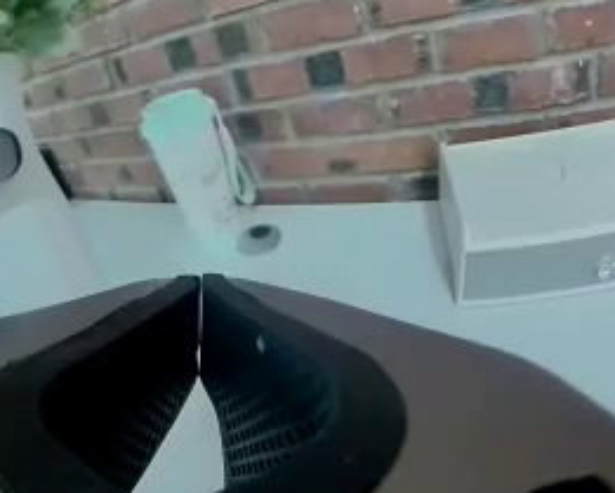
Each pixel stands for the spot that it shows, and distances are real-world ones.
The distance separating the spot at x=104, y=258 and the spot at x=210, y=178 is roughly 0.215 metres.
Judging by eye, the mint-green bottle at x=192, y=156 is 0.373 metres from the camera.
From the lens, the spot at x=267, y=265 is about 0.424 metres away.
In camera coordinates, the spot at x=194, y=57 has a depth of 0.382 metres.
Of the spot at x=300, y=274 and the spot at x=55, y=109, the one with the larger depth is the spot at x=55, y=109.
